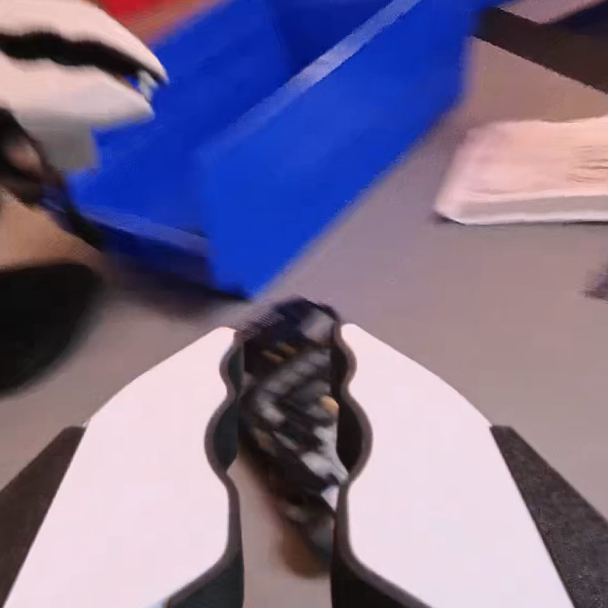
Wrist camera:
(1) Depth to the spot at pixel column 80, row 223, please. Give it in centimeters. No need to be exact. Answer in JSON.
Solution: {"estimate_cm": 40}
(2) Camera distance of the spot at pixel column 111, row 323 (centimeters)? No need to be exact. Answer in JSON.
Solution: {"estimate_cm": 37}
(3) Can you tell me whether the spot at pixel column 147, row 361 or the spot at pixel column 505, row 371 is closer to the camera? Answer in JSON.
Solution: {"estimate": "spot at pixel column 505, row 371"}
